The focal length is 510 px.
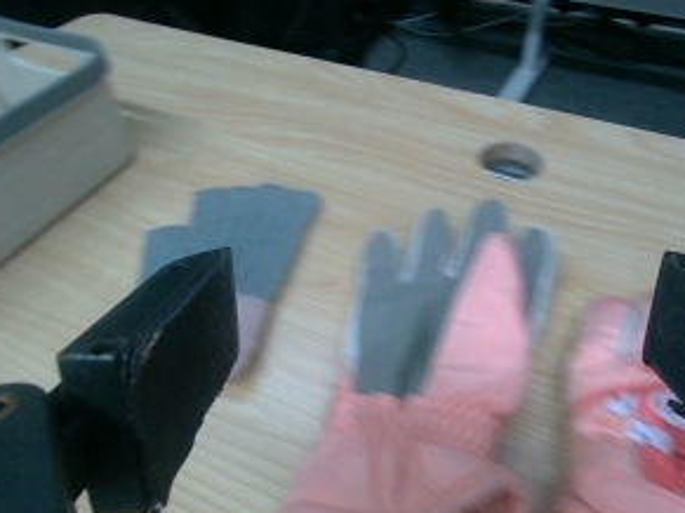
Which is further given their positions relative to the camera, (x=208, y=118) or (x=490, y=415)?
(x=208, y=118)

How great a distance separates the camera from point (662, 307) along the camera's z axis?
0.085m

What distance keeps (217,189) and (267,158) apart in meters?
0.055

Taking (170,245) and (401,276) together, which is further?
(170,245)

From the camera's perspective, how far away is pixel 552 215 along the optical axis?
1.149ft

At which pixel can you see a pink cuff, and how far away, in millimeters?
(250, 321), 302 millimeters

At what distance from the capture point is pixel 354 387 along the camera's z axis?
24.1 centimetres

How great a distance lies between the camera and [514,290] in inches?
9.62

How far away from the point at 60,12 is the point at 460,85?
1.067 m

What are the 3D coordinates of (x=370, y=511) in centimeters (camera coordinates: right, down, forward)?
(1.1, 9.5, 19.1)

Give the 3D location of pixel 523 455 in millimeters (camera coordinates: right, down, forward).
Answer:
(89, 98, 244)

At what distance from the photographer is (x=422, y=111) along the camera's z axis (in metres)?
0.450

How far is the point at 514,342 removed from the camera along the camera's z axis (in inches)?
9.03

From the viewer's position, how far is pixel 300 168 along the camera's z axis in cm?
41.0

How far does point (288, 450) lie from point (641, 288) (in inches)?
9.03

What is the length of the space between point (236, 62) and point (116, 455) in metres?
0.528

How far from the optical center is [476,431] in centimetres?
21.2

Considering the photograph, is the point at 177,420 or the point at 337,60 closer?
the point at 177,420
